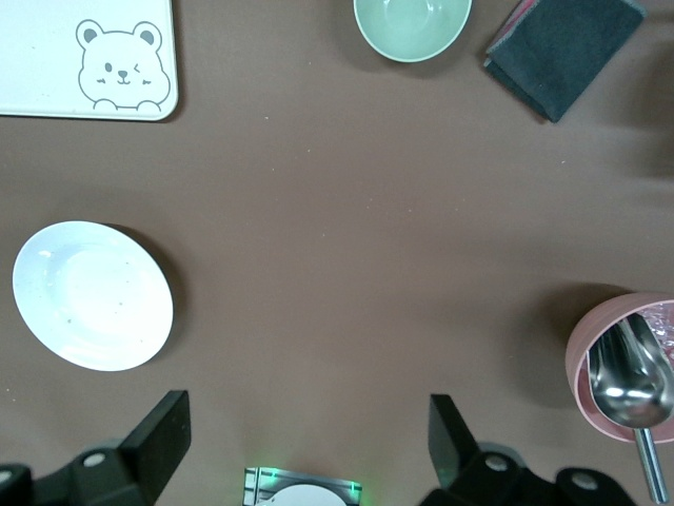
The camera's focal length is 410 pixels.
Would you say the point at x=543, y=200 or the point at x=181, y=478 is farther from the camera? the point at x=181, y=478
Looking at this photo, what's the depth of the point at x=200, y=182, in millimeters? No need to be exact. 532 millimetres
is the point at x=222, y=248 more distant from the lens than the point at x=536, y=46
Return a boolean. true
